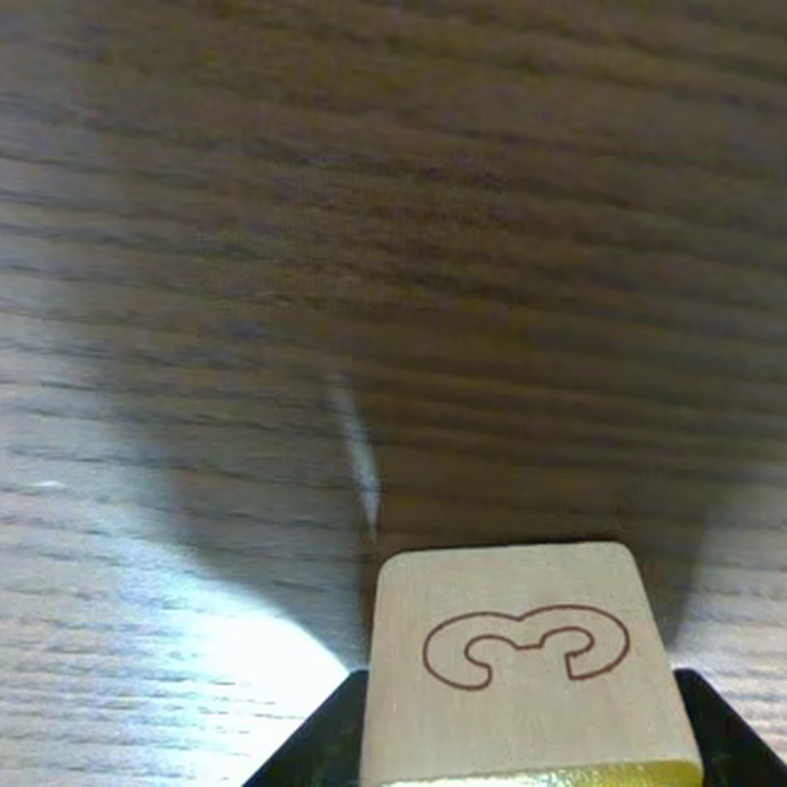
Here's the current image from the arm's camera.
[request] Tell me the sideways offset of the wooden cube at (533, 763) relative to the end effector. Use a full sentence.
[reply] The off-center distance of the wooden cube at (533, 763) from the gripper centerline is 0.3 cm to the right.
